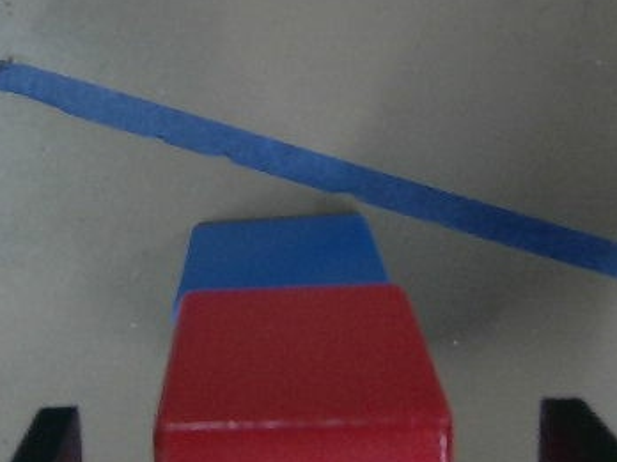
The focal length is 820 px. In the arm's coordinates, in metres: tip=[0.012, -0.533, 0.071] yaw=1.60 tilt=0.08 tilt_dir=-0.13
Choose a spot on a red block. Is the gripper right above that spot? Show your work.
Red block: at (302, 431)
Spot straight below the gripper: (305, 427)
Offset right in the picture ≈ -0.003 m
Offset up in the picture ≈ 0.014 m
Picture right, in the arm's axes = (cos(yaw), sin(yaw)) = (cos(1.60), sin(1.60)) = (-0.029, 1.000)
Picture up, in the arm's axes = (-sin(yaw), cos(yaw)) = (-1.000, -0.029)
Move = offset right * picture right + offset up * picture up = -0.003 * (-0.029, 1.000) + 0.014 * (-1.000, -0.029) = (-0.014, -0.003) m
Goal = tip + move = (0.012, -0.533) + (-0.014, -0.003) = (-0.002, -0.536) m
Length of the move = sqrt((-0.014)^2 + (-0.003)^2) = 0.014 m
Lined up (within 0.02 m)? 0.014 < 0.02, so yes
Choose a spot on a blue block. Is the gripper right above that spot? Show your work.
Blue block: at (295, 250)
Spot straight below the gripper: (305, 427)
Offset right in the picture ≈ 0.001 m
Offset up in the picture ≈ 0.018 m
Picture right, in the arm's axes = (cos(yaw), sin(yaw)) = (cos(1.60), sin(1.60)) = (-0.029, 1.000)
Picture up, in the arm's axes = (-sin(yaw), cos(yaw)) = (-1.000, -0.029)
Move = offset right * picture right + offset up * picture up = 0.001 * (-0.029, 1.000) + 0.018 * (-1.000, -0.029) = (-0.018, 0.000) m
Goal = tip + move = (0.012, -0.533) + (-0.018, 0.000) = (-0.006, -0.533) m
Length of the move = sqrt((-0.018)^2 + 0.000^2) = 0.018 m
Lined up (within 0.02 m)? 0.018 < 0.02, so yes
